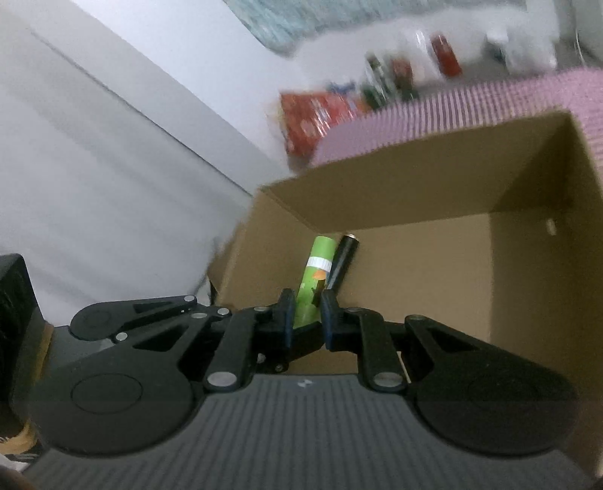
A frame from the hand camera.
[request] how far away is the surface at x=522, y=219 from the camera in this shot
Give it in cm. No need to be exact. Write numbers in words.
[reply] twenty centimetres
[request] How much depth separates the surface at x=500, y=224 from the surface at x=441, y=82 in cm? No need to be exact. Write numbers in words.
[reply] seventy-eight centimetres
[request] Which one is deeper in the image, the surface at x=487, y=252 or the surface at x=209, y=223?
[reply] the surface at x=209, y=223
